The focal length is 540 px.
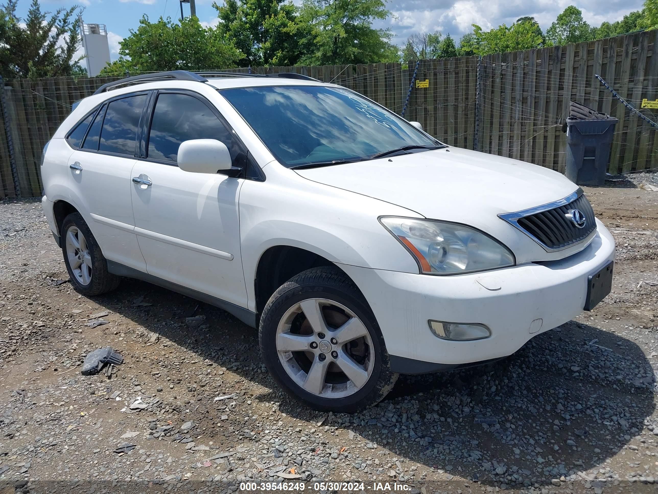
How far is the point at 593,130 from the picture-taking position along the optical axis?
337 inches

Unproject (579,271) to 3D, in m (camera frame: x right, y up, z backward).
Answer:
(1.26, -0.12, -2.68)

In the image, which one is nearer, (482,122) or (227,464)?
(227,464)

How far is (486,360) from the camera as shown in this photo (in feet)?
8.46

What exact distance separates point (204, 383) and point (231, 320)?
950 mm

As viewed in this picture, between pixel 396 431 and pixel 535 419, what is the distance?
755 mm

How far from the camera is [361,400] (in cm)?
282

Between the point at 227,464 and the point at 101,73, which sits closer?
the point at 227,464

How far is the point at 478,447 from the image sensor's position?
2652 millimetres

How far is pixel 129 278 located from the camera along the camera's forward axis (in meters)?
5.26

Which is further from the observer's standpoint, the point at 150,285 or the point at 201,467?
the point at 150,285

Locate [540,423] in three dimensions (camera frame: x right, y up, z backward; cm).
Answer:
(111, -93, -282)

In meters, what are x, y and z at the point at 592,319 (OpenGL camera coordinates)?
(1.98, -0.54, -4.01)

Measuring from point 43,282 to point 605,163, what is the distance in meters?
8.28

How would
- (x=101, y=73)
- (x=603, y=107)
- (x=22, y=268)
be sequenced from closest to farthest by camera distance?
(x=22, y=268) → (x=603, y=107) → (x=101, y=73)

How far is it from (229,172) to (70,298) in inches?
105

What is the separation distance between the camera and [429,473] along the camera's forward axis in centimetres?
249

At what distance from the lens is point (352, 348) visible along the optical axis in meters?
2.88

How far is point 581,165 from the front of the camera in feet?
28.7

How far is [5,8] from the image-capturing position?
38.7 ft

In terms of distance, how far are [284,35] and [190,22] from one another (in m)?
17.5

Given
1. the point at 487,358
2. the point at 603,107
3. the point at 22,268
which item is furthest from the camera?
the point at 603,107

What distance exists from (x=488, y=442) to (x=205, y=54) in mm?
11790
